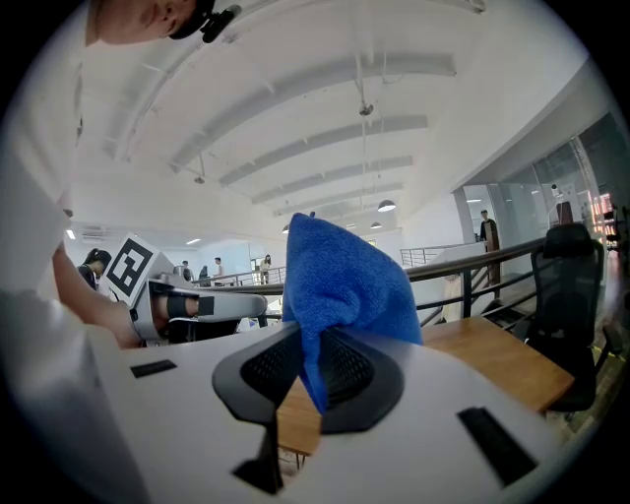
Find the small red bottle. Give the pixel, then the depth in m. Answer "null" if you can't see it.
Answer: null
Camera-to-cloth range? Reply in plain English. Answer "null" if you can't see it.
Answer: Looks like 0.10 meters.
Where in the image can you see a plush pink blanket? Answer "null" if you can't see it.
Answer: null
